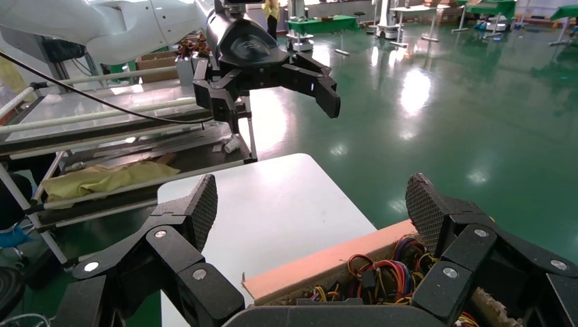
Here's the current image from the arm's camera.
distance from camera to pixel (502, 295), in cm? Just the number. 9.6
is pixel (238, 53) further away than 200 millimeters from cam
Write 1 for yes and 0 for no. 1
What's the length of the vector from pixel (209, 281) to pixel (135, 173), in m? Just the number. 1.212
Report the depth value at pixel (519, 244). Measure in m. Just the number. 0.094
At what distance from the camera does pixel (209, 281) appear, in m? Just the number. 0.081
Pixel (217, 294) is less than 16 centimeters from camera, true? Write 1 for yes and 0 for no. 1
